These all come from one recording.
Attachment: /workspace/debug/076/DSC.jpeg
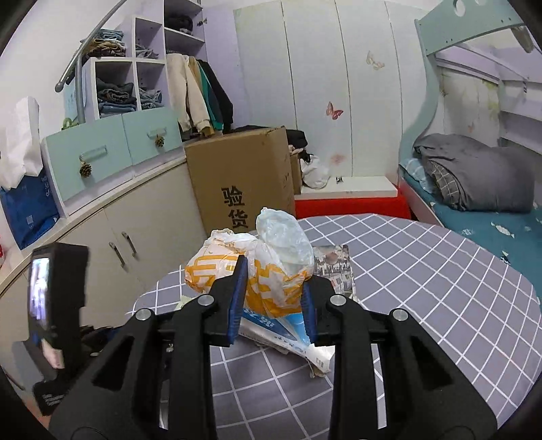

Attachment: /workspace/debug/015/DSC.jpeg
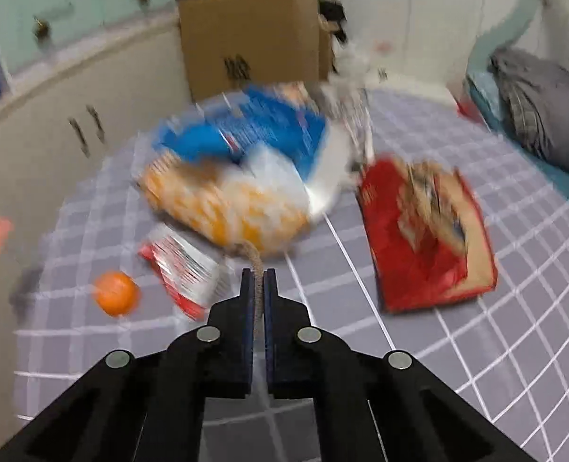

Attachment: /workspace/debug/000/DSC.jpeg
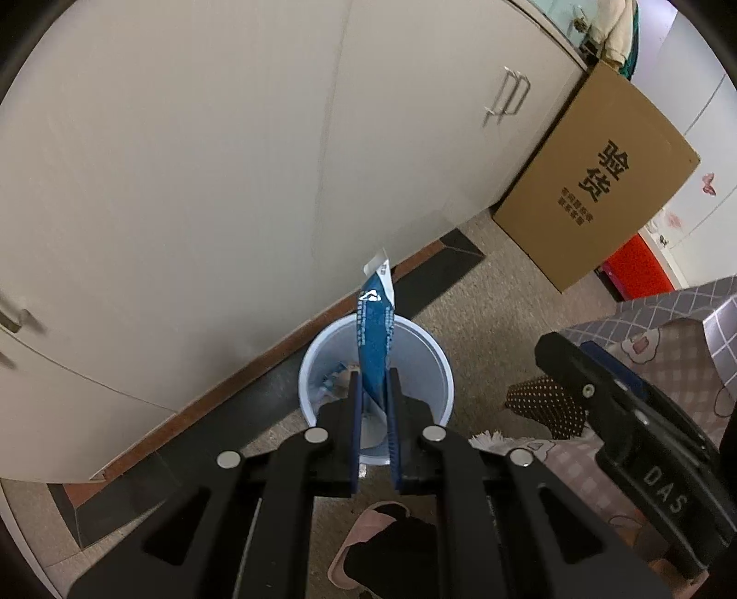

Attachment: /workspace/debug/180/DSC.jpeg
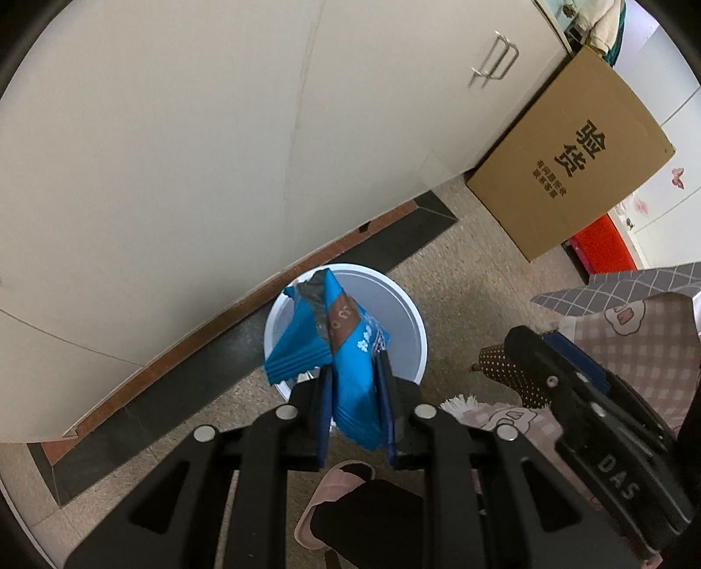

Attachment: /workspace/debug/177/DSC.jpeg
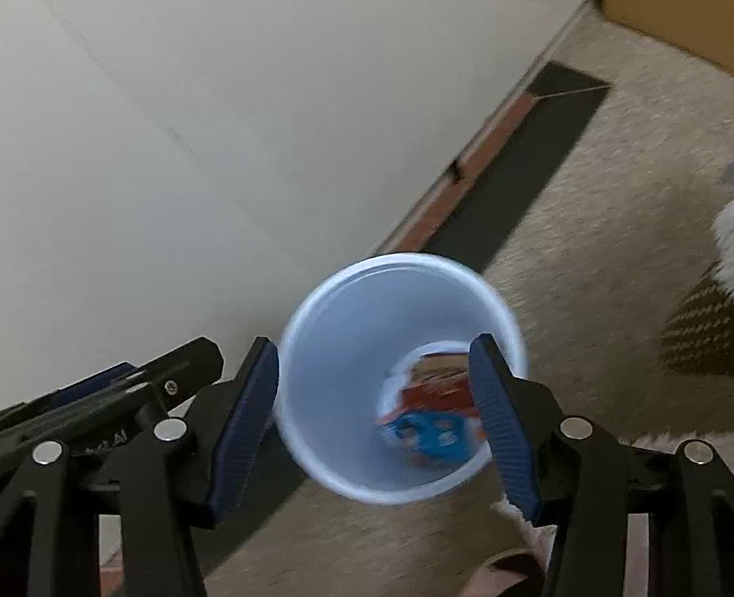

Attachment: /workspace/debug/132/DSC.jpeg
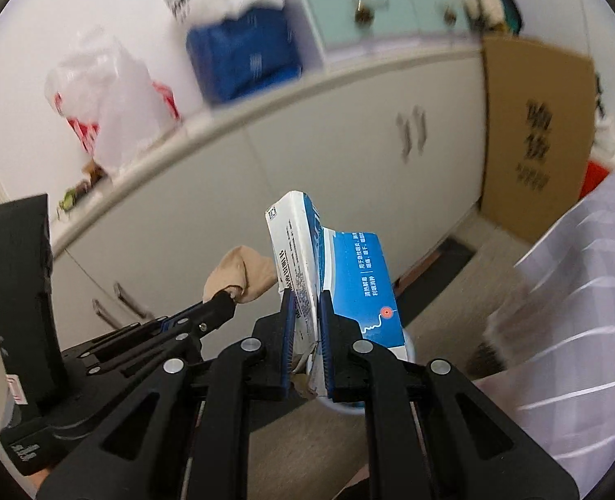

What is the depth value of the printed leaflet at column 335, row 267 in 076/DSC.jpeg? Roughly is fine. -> 8 in
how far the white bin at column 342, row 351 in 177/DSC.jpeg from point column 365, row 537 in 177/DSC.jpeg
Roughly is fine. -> 12 in
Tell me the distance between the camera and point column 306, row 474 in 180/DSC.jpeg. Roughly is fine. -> 20 in
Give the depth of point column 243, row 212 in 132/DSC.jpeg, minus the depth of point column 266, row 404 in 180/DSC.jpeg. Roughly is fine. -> -4 in
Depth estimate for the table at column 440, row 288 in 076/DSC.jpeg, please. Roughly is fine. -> 7 in
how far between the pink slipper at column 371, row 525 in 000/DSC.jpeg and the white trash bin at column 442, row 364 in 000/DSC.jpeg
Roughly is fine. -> 16 in
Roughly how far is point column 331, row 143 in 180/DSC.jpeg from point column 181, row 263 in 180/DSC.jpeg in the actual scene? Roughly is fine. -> 10 in
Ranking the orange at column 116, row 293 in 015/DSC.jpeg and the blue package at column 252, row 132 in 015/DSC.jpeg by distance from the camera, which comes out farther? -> the blue package
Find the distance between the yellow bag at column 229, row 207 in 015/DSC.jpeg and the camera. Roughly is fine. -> 7 in
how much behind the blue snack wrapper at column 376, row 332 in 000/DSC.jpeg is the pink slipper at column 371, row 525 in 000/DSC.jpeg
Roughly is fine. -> 14 in
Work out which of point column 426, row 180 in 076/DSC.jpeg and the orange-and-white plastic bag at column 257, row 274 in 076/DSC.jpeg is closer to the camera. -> the orange-and-white plastic bag at column 257, row 274 in 076/DSC.jpeg
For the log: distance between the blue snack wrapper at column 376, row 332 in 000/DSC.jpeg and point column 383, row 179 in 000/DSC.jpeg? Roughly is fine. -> 13 in
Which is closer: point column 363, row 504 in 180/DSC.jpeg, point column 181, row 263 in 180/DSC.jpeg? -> point column 181, row 263 in 180/DSC.jpeg
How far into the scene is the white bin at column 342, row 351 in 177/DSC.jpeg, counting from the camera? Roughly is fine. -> 21 in
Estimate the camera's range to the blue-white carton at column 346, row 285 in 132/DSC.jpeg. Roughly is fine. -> 5 in
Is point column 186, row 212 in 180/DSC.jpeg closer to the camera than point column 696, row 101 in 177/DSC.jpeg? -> yes
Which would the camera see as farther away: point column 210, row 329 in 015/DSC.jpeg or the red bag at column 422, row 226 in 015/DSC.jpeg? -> the red bag at column 422, row 226 in 015/DSC.jpeg
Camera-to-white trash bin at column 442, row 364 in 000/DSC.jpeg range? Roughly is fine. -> 18 in
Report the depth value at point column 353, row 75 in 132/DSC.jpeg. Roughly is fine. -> 16 in
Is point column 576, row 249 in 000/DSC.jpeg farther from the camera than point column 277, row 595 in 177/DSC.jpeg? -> yes
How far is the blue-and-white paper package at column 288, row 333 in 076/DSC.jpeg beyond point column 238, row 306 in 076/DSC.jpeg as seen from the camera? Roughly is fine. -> 2 in
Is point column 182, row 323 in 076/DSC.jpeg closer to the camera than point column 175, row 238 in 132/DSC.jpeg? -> yes
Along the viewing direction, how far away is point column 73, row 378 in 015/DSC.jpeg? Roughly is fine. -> 5 in
